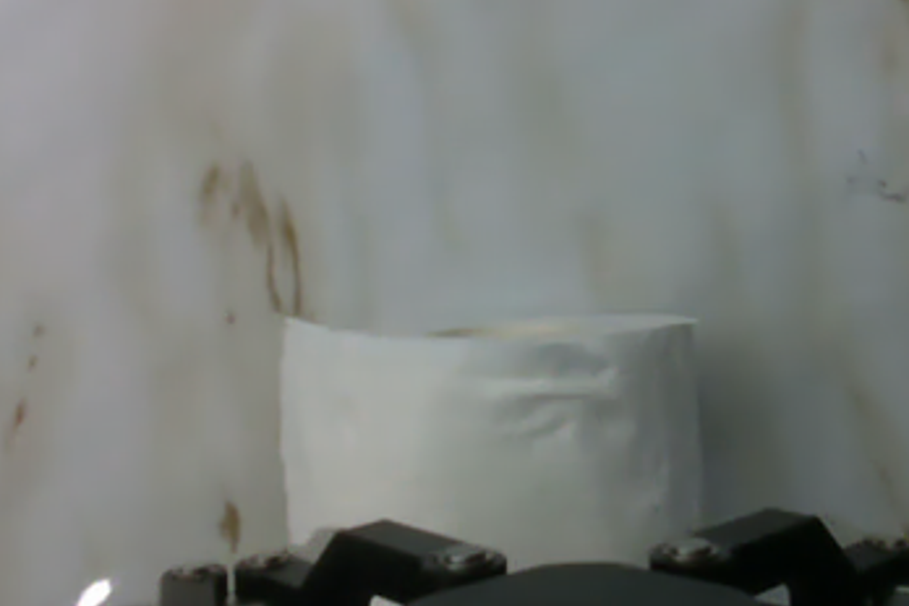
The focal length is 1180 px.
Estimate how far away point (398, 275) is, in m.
0.373
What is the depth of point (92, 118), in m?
0.380
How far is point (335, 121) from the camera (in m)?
0.376
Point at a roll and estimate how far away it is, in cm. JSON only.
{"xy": [500, 434], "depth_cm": 26.7}
